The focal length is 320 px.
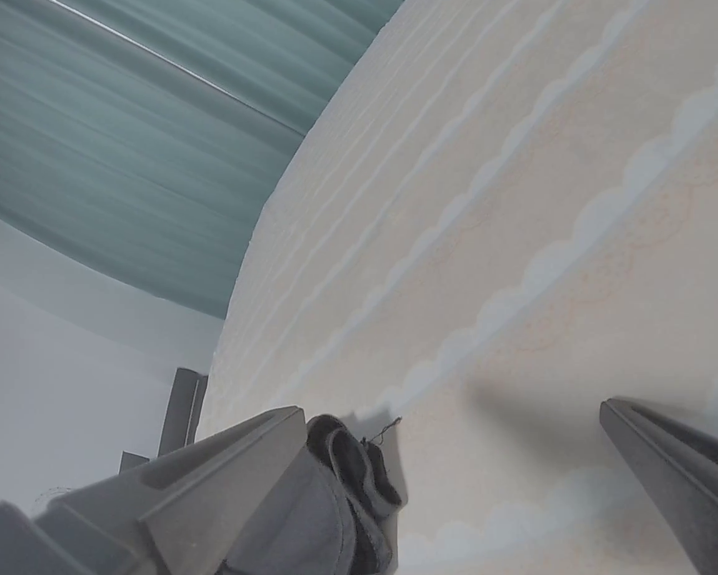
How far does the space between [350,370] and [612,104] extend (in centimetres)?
21.8

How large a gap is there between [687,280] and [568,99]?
4.36 inches

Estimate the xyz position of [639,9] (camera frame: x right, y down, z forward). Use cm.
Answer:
(13.5, -14.3, 8.7)

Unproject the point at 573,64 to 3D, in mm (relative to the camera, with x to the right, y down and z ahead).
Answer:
(109, -120, 123)

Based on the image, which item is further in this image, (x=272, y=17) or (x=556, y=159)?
(x=272, y=17)

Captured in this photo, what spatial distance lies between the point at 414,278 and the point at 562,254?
97 millimetres

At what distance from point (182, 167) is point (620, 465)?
2.02 metres

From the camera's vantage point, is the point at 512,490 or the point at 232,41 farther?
the point at 232,41

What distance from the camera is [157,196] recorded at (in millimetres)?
1763

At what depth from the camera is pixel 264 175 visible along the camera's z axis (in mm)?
1726

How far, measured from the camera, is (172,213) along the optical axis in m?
1.86

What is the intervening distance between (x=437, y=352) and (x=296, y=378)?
19.6 centimetres

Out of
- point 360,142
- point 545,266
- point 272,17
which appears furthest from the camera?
point 272,17

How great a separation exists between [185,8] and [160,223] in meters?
1.21

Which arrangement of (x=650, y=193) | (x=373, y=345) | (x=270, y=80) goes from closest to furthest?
(x=650, y=193) → (x=373, y=345) → (x=270, y=80)

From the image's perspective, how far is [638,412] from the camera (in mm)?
62

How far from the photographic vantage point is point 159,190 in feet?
5.71

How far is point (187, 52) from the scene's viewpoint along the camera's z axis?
1230 millimetres

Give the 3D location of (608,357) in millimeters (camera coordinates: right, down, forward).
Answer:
(75, 24, 80)

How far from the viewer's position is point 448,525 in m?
0.11

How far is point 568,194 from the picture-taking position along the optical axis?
0.361 ft

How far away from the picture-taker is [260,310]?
0.58m

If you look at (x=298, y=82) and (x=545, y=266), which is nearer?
(x=545, y=266)
